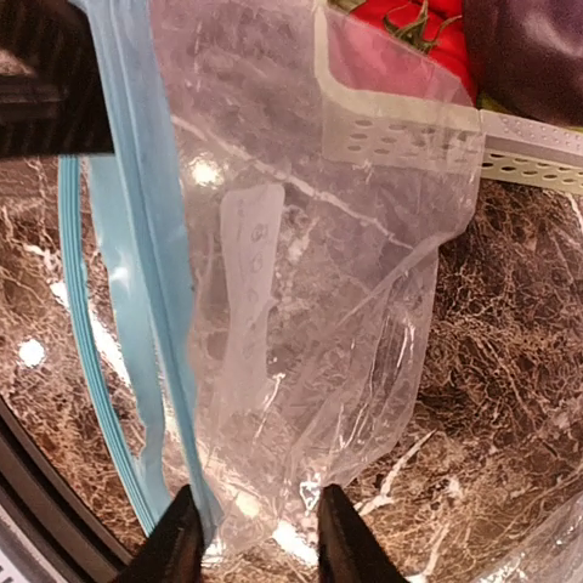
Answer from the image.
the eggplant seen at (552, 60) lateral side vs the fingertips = right
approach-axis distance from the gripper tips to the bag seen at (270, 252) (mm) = 134
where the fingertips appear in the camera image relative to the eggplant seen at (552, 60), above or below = below
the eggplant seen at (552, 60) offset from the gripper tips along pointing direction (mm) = 62
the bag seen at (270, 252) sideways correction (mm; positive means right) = 4
